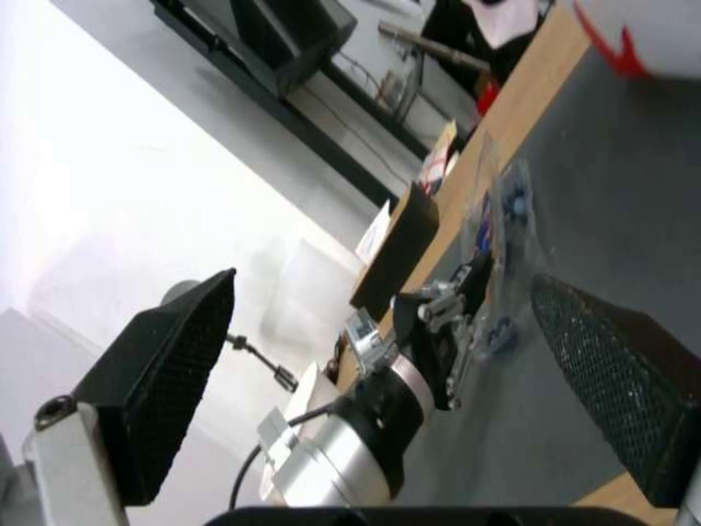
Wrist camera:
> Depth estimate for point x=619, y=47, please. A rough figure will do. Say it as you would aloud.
twenty-eight centimetres
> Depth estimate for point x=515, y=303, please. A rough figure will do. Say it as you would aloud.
thirty-seven centimetres
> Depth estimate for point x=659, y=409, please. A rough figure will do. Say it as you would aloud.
seven centimetres
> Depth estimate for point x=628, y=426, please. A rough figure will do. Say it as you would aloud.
eight centimetres
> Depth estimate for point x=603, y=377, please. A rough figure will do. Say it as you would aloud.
nine centimetres
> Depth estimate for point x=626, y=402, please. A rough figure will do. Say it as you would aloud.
eight centimetres
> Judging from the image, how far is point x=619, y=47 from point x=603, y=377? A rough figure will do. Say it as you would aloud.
thirty centimetres
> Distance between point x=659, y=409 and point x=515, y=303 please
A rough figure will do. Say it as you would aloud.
thirty-two centimetres
